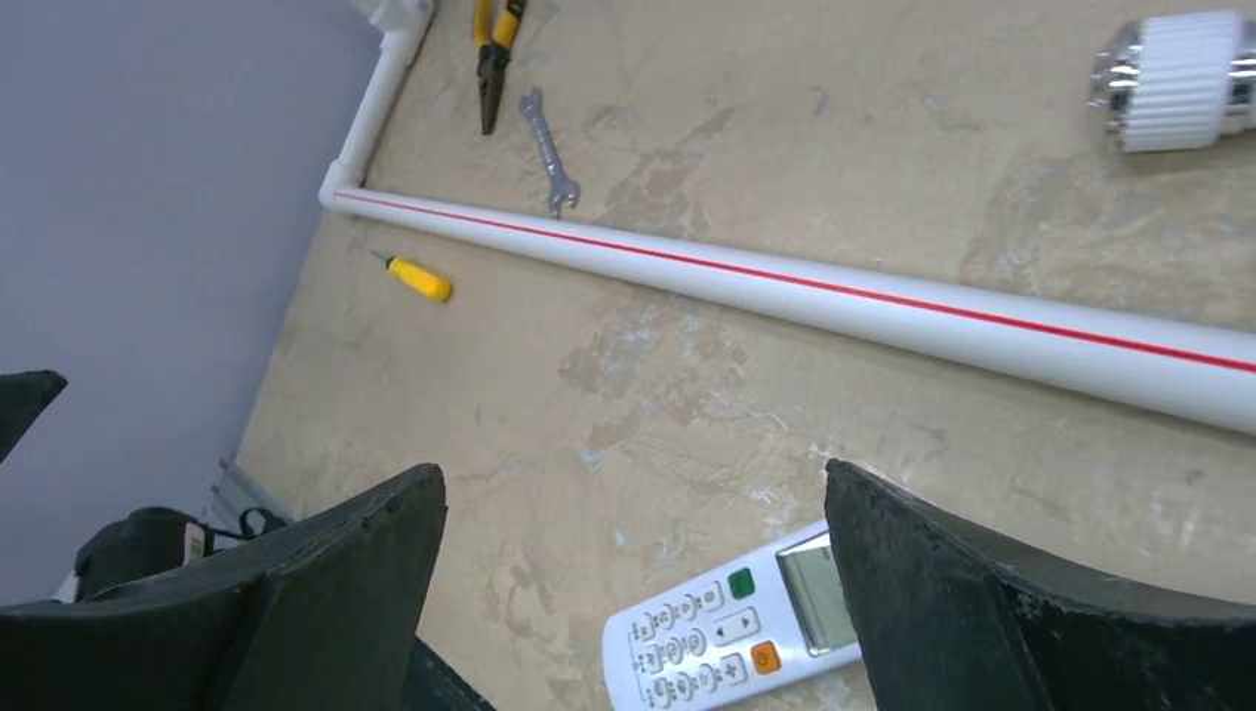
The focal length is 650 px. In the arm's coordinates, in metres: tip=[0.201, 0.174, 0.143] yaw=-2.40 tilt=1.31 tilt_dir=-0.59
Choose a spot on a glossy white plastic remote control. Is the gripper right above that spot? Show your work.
Glossy white plastic remote control: at (747, 628)
Where the gripper would land: (865, 536)
Offset right in the image: about -0.038 m
Offset up in the image: about -0.031 m
Image right, in the arm's axes = (cos(yaw), sin(yaw)) = (cos(-2.40), sin(-2.40)) = (-0.737, -0.675)
Image up, in the arm's axes = (-sin(yaw), cos(yaw)) = (0.675, -0.737)
Move = offset right * image right + offset up * image up = -0.038 * (-0.737, -0.675) + (-0.031) * (0.675, -0.737) = (0.007, 0.048) m
Target = tip + move = (0.201, 0.174) + (0.007, 0.048) = (0.208, 0.222) m
Distance to move = sqrt(0.007^2 + 0.048^2) = 0.049 m
Lined up (within 0.02 m)? 0.049 >= 0.02, so no
